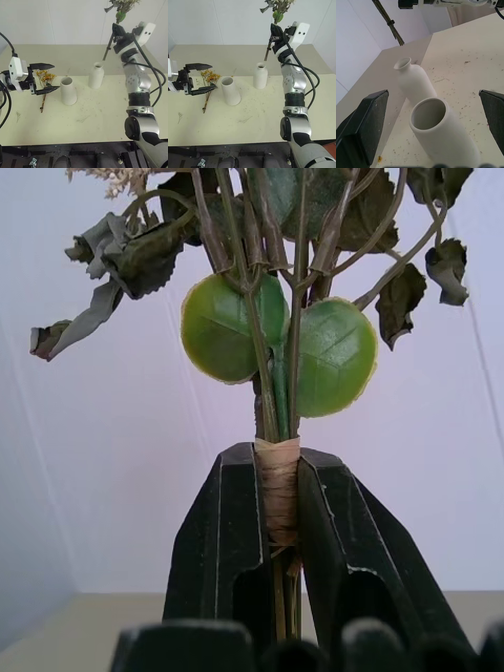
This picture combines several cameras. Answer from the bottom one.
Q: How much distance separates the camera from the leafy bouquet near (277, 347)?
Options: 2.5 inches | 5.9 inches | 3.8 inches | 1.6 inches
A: 3.8 inches
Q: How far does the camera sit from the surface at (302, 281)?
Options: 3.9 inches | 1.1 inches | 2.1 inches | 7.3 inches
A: 3.9 inches
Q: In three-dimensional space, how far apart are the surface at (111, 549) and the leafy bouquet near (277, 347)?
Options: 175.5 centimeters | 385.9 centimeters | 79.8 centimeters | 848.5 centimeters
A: 79.8 centimeters
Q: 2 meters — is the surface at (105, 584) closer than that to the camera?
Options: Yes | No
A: Yes
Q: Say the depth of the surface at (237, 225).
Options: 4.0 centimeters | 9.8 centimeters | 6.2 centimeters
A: 9.8 centimeters
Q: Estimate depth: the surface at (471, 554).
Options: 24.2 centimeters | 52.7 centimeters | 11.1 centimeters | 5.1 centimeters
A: 52.7 centimeters
